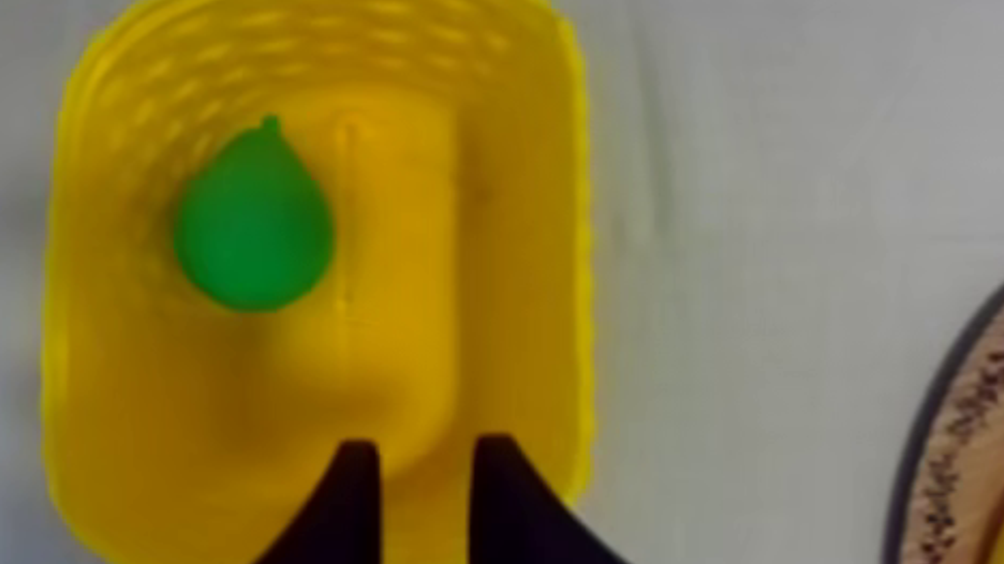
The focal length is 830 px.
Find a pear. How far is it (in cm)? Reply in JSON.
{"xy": [254, 219], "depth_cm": 31.9}
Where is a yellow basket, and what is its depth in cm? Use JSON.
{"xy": [101, 442], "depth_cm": 30.1}
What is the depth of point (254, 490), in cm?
35.8
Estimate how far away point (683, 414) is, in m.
0.365
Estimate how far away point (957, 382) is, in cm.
33.7
